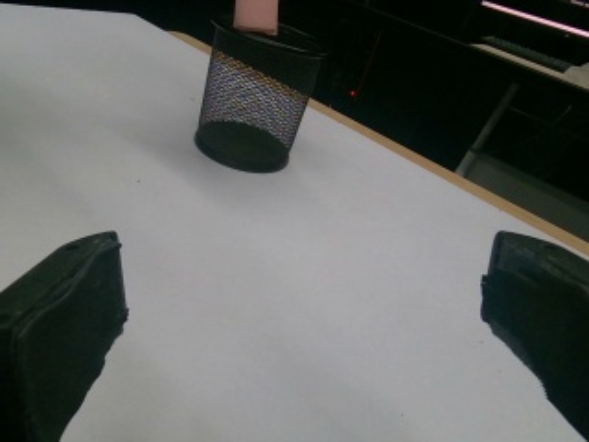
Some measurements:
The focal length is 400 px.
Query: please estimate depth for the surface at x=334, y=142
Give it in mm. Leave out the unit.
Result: 423
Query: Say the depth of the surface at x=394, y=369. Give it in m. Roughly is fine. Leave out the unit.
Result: 0.20
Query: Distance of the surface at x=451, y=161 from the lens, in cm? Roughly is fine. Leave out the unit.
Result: 165
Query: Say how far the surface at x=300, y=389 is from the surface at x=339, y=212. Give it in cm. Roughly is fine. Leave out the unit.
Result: 16
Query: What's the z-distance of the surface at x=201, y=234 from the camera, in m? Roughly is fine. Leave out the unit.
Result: 0.24
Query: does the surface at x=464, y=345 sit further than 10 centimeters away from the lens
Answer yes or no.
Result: Yes
